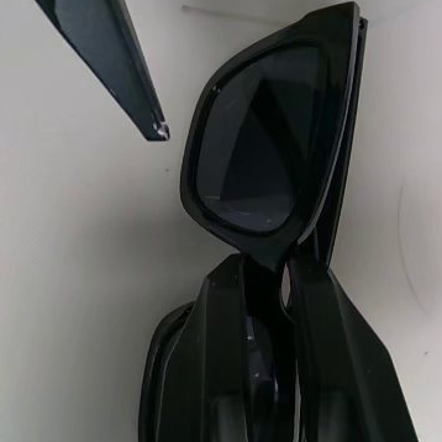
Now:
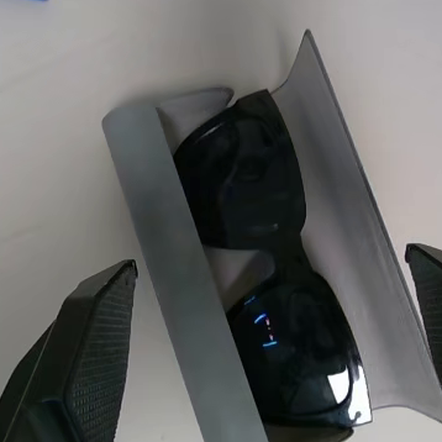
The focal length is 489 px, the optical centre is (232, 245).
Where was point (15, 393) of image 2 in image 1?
on the gripper
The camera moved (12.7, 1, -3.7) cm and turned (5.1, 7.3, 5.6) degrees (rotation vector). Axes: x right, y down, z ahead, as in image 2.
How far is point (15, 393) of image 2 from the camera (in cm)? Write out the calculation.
In image 1: it moves with the camera, so can't triangulate
Estimated depth ≈ 7.9 cm
